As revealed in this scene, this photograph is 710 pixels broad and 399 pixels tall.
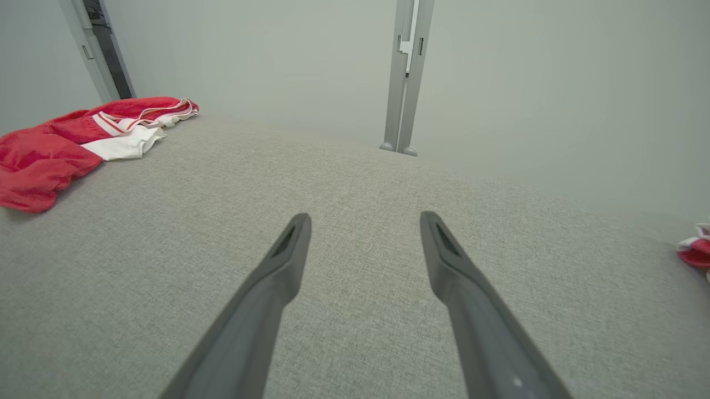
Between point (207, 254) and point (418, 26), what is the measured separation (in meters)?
0.620

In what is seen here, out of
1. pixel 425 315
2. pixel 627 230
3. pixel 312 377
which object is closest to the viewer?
pixel 312 377

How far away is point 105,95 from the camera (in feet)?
3.300

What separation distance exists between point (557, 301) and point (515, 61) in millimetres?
539

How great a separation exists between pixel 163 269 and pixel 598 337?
328 millimetres

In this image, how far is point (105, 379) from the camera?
0.157 m

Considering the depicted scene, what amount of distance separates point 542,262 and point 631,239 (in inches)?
5.10

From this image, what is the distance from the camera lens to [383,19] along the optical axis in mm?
611

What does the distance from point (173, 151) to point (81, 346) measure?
277mm

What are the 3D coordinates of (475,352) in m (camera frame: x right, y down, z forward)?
(0.028, 0.036, 0.063)

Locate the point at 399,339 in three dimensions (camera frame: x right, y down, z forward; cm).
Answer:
(3.0, 9.1, 17.6)

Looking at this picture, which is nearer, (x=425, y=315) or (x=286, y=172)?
(x=425, y=315)

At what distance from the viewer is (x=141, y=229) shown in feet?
0.823

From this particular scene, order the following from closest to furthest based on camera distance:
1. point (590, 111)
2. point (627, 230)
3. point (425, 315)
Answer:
1. point (425, 315)
2. point (627, 230)
3. point (590, 111)

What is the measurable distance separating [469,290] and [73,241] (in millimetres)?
334

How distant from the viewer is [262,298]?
0.072 meters

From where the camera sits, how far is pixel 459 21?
0.559 metres

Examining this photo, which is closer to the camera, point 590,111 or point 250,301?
point 250,301

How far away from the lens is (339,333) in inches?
7.01

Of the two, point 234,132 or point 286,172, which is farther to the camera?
point 234,132

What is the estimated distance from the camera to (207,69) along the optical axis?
2.791ft

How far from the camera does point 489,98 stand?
2.001 ft

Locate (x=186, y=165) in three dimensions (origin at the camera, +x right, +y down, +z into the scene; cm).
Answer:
(-21.6, -4.3, 34.8)
